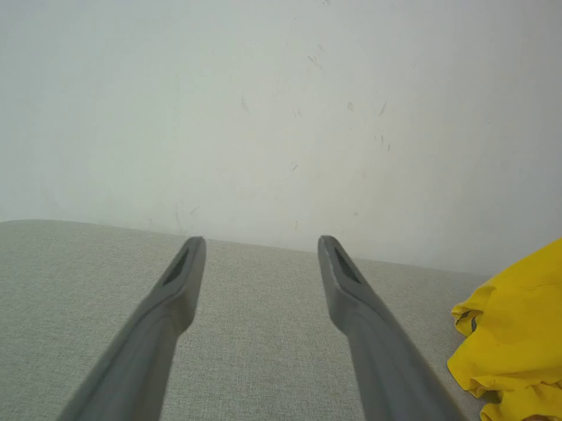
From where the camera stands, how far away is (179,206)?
625 millimetres

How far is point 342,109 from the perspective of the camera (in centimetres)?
56.4

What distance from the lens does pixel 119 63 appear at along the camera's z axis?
1.679ft

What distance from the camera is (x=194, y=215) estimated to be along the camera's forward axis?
0.64 m

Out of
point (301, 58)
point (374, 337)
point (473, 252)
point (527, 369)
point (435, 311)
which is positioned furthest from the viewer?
point (473, 252)

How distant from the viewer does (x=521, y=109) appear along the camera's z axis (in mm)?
579

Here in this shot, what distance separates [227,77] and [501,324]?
0.54 m

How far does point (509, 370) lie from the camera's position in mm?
255

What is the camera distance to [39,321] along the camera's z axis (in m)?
0.26

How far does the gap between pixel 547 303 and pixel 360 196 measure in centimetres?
40.2

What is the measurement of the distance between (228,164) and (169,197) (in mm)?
149

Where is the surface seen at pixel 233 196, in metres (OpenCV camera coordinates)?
(-0.103, -0.030, 0.621)

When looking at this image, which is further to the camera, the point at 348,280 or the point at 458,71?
the point at 458,71

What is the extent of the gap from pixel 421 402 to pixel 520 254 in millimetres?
863

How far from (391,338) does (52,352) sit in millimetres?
295

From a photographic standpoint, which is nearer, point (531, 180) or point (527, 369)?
point (527, 369)

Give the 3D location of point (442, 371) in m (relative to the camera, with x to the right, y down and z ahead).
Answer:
(0.160, 0.160, 0.290)

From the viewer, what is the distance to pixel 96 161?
57.9cm

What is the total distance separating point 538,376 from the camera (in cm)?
24.9

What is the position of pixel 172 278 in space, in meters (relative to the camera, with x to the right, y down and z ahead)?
(-0.033, 0.021, 0.086)

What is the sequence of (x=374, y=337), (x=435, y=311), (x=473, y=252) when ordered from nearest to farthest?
(x=374, y=337) < (x=435, y=311) < (x=473, y=252)

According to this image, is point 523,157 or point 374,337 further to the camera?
point 523,157

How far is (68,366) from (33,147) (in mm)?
535
